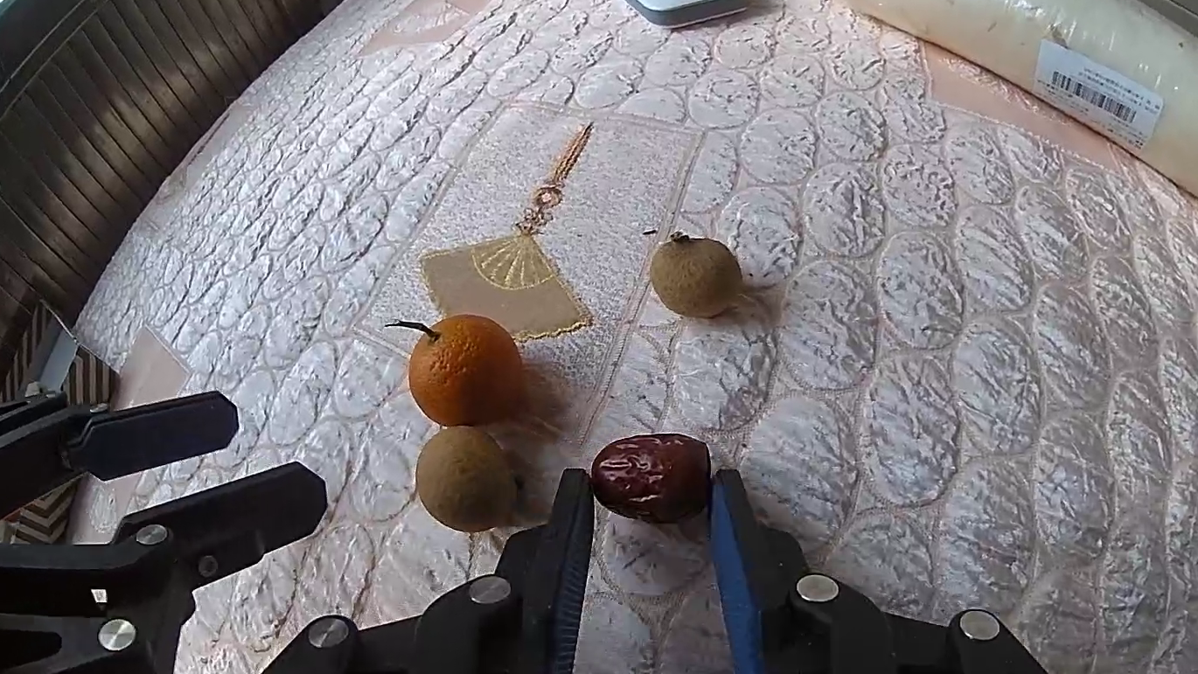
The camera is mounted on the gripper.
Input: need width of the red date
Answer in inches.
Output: 1.1
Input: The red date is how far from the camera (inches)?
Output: 4.5
